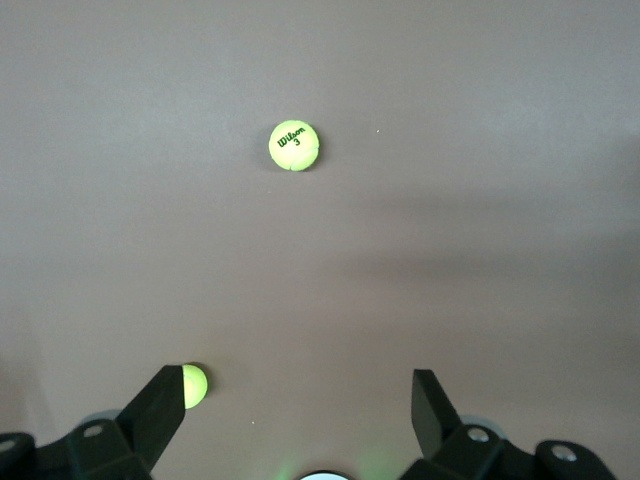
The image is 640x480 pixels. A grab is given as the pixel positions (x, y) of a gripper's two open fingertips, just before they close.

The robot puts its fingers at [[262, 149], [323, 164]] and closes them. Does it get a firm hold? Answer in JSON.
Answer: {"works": true}

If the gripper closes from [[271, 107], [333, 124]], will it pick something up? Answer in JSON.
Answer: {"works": false, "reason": "slips"}

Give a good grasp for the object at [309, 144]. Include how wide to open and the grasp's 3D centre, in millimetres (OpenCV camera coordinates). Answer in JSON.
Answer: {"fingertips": [[284, 175], [305, 115]], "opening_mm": 87, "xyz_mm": [-40, -138, 546]}

